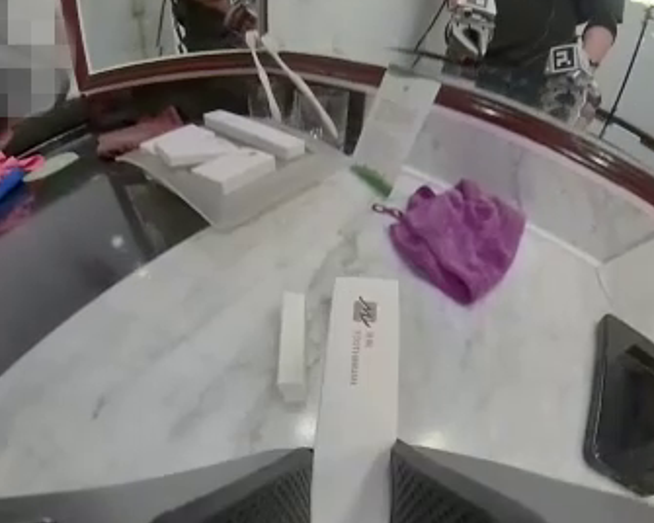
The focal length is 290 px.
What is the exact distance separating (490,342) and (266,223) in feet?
0.81

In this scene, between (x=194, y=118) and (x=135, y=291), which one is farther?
(x=194, y=118)

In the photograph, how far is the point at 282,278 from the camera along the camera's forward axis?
25.7cm

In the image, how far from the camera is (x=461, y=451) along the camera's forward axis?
0.15m

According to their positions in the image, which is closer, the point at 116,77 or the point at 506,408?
the point at 506,408

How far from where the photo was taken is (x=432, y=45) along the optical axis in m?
1.45

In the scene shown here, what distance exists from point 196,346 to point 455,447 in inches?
7.62

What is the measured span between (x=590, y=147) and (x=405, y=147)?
0.718 feet

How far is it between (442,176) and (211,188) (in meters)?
0.30

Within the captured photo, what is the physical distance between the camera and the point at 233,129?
37.8cm

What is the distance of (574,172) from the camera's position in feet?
0.91

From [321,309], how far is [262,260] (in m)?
0.08

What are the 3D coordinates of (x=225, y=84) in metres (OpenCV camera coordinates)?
(-0.198, -0.343, 0.525)

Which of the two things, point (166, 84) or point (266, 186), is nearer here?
point (266, 186)

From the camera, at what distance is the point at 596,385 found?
17.4cm

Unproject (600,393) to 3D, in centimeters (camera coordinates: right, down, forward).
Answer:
(21.9, 10.1, 16.4)

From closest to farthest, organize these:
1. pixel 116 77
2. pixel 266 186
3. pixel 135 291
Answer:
pixel 135 291 → pixel 266 186 → pixel 116 77

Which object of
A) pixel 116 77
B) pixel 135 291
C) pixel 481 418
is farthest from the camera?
pixel 116 77

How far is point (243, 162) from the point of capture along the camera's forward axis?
11.81 inches

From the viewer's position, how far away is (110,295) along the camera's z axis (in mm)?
236

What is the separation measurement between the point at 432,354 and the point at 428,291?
0.212 feet

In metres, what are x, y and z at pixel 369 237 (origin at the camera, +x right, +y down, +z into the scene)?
(0.045, -0.026, 0.304)

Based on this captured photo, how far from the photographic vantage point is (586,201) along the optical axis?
280 millimetres
